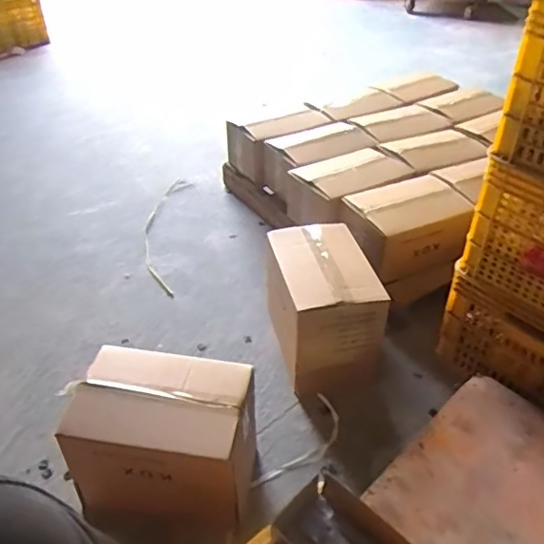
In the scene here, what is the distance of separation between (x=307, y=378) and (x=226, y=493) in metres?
0.417

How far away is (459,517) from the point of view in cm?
105.5

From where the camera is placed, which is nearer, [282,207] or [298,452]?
[298,452]

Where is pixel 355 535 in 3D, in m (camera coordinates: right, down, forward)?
(0.103, 0.327, 0.698)

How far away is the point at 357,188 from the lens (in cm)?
173.8

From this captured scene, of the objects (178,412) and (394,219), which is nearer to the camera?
(178,412)

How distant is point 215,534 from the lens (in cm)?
113.5

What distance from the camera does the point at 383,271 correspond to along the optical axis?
1562 mm

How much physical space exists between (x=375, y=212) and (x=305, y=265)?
0.310m

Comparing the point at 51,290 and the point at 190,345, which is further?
the point at 51,290

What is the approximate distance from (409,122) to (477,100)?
28.7cm

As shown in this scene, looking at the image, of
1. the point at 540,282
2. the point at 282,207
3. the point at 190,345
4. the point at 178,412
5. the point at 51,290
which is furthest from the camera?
the point at 282,207

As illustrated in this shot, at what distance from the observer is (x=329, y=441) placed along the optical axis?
4.321 ft

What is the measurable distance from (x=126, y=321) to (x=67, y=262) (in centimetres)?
35.3

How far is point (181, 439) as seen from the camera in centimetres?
97.5

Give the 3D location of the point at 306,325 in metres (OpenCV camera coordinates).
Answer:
(0.080, 0.124, 1.287)

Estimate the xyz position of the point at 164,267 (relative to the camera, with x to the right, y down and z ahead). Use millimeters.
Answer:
(-354, -14, 1829)

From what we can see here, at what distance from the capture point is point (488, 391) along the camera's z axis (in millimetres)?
1288

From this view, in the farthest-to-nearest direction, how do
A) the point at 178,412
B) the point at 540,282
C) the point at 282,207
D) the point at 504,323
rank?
the point at 282,207, the point at 504,323, the point at 540,282, the point at 178,412

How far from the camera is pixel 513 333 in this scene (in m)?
1.309

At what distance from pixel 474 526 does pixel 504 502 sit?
3.24 inches

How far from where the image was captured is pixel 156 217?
1.993m

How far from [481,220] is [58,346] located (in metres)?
1.117
